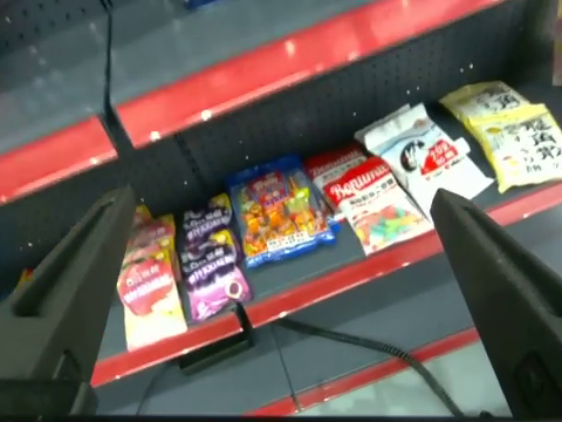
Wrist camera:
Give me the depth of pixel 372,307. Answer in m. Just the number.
1.025
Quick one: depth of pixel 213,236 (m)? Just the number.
0.755
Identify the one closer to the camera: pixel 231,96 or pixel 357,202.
pixel 231,96
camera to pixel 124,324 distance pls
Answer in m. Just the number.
0.697
